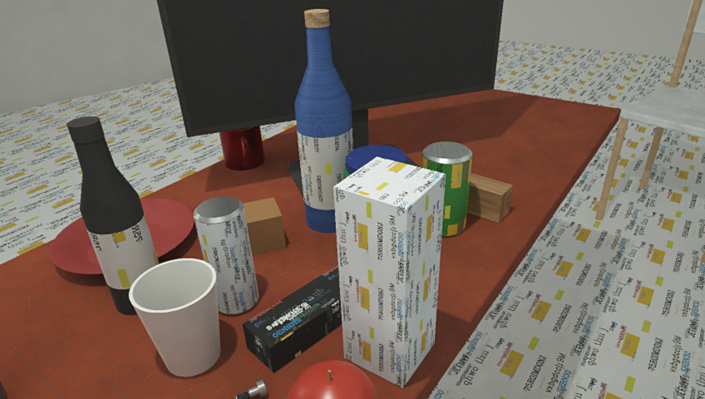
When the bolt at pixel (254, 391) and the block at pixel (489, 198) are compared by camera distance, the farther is the block.
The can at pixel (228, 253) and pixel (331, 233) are 21 cm apart.
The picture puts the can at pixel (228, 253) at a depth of 52 cm.
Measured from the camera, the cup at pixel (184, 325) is 45 cm away.
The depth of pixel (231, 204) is 53 cm.
